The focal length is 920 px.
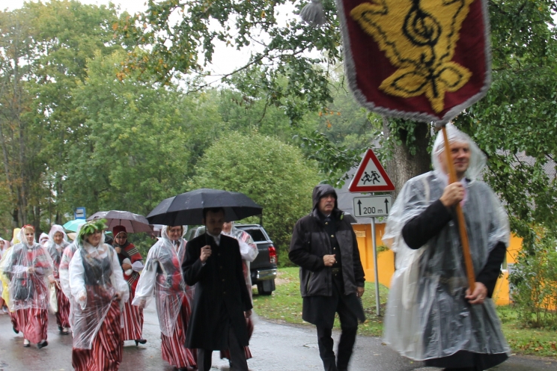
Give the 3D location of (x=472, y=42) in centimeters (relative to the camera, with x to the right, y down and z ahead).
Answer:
(121, -89, 570)

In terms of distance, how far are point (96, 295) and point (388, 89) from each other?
5.55 metres

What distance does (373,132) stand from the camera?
769 inches

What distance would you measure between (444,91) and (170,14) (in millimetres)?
13528

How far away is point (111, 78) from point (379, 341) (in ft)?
136

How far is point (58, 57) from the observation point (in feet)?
197

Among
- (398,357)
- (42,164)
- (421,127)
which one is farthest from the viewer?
(42,164)

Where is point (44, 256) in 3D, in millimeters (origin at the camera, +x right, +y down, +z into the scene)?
(-3984, 1218, 15765)

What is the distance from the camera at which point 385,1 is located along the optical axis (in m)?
5.70

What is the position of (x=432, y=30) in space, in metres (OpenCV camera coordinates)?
(0.96, -0.97, 5.71)

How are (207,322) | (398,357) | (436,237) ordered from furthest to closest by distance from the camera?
(398,357) → (207,322) → (436,237)

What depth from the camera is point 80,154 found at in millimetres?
54266

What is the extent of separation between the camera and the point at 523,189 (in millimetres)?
16114

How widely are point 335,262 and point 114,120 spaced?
44384 mm

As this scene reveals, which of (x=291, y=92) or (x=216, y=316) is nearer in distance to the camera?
(x=216, y=316)

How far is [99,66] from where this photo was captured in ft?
175

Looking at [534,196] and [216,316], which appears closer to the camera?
[216,316]

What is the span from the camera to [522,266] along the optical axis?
582 inches

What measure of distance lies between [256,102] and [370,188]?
20.9 feet

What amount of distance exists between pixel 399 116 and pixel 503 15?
10.5 m

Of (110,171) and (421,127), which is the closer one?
(421,127)

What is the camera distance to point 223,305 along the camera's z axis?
28.6 ft

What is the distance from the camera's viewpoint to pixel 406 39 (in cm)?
571
